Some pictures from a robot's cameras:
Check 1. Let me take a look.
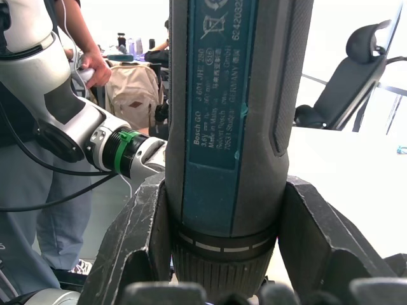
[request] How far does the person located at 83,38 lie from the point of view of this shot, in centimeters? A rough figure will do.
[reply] About 78 cm
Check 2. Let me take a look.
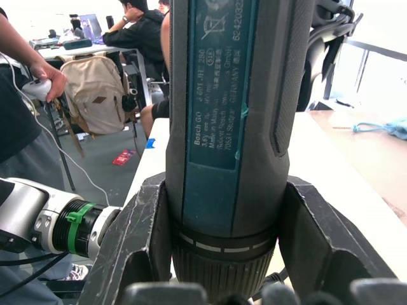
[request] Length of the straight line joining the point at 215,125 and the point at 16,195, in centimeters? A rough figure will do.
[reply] About 28 cm
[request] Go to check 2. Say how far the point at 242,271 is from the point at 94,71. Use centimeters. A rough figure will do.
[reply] About 128 cm
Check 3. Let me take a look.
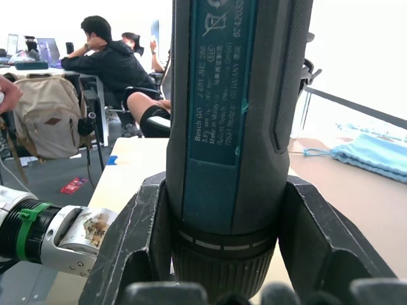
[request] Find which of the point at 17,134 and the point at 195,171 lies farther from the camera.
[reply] The point at 17,134
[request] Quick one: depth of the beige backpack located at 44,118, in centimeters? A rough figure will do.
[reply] About 112 cm
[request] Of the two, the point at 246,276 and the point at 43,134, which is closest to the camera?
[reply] The point at 246,276
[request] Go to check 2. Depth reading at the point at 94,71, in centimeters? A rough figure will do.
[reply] About 117 cm
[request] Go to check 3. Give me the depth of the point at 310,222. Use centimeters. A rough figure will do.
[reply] About 6 cm
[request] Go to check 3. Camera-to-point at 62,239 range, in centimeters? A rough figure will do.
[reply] About 22 cm
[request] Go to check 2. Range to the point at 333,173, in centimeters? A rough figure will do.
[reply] About 42 cm
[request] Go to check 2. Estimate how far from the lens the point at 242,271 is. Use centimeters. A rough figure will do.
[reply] About 8 cm
